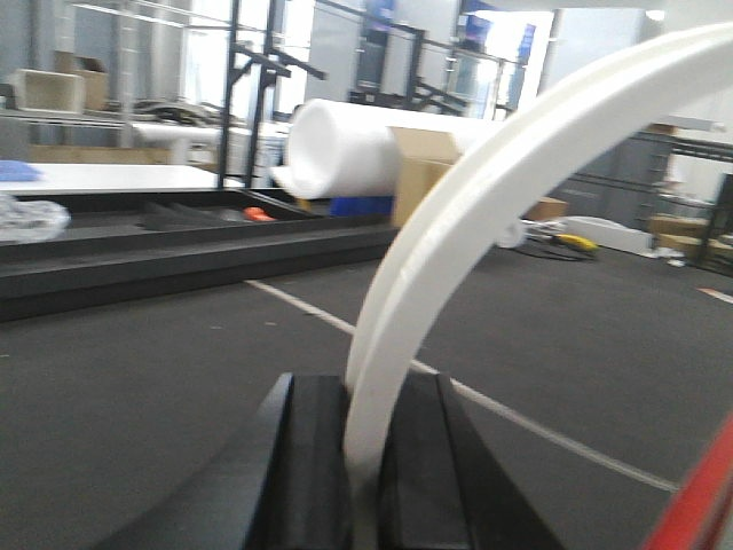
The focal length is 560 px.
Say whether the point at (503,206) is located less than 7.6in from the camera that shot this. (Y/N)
Y.

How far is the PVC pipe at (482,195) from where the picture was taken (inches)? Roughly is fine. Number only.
4

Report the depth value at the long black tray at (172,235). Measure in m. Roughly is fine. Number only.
1.21

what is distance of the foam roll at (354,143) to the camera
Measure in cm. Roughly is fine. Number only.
186

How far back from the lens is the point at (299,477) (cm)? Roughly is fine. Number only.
9

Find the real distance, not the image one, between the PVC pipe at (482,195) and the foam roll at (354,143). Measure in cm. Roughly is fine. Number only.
180

